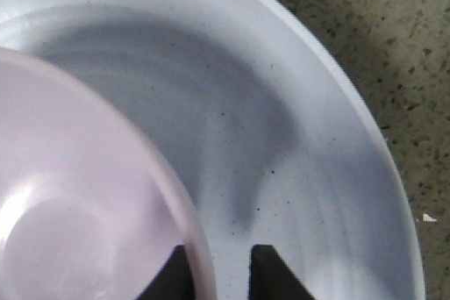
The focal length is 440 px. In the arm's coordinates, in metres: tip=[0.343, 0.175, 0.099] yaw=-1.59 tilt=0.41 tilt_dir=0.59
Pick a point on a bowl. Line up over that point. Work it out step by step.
Bowl: pixel (68, 210)
Spot straight below the gripper: (226, 274)
Gap right in the picture ≈ -0.058 m
Gap up in the picture ≈ 0.012 m
Picture right, in the arm's axes = (cos(yaw), sin(yaw)) = (cos(-1.59), sin(-1.59)) = (-0.019, -1.000)
Picture up, in the arm's axes = (-sin(yaw), cos(yaw)) = (1.000, -0.019)
Move = gap right · picture right + gap up · picture up = -0.058 · (-0.019, -1.000) + 0.012 · (1.000, -0.019) = (0.013, 0.058) m
New position = tip + move = (0.343, 0.175) + (0.013, 0.058) = (0.356, 0.233) m
Distance to move = √(0.013² + 0.058²) = 0.059 m
Lined up before moving (within 0.02 m)? 0.059 ≥ 0.02, so no
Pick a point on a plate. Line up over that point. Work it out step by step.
Plate: pixel (269, 136)
Spot straight below the gripper: (226, 274)
Gap right in the picture ≈ 0.009 m
Gap up in the picture ≈ 0.038 m
Picture right, in the arm's axes = (cos(yaw), sin(yaw)) = (cos(-1.59), sin(-1.59)) = (-0.019, -1.000)
Picture up, in the arm's axes = (-sin(yaw), cos(yaw)) = (1.000, -0.019)
Move = gap right · picture right + gap up · picture up = 0.009 · (-0.019, -1.000) + 0.038 · (1.000, -0.019) = (0.038, -0.010) m
New position = tip + move = (0.343, 0.175) + (0.038, -0.010) = (0.381, 0.165) m
Distance to move = √(0.038² + (-0.010)²) = 0.039 m
Lined up before moving (within 0.02 m)? 0.039 ≥ 0.02, so no
